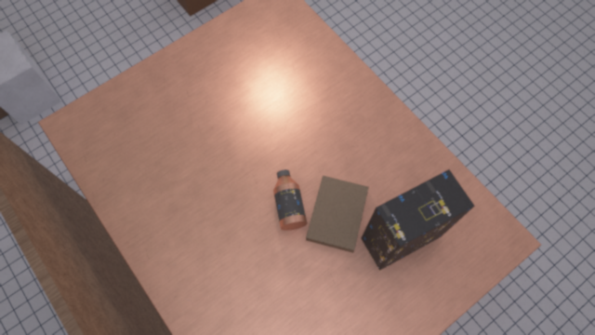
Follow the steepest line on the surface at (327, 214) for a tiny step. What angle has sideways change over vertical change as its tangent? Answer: 90 degrees
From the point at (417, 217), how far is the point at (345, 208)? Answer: 241 mm
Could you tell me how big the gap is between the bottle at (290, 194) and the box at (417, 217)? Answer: 121 mm
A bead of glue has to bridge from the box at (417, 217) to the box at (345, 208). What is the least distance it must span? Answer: 9 mm
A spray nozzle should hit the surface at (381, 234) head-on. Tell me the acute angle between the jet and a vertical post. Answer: 90 degrees
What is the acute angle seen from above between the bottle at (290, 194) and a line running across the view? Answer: 79 degrees
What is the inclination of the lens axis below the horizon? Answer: 68 degrees
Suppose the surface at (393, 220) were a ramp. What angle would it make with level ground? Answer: 0 degrees
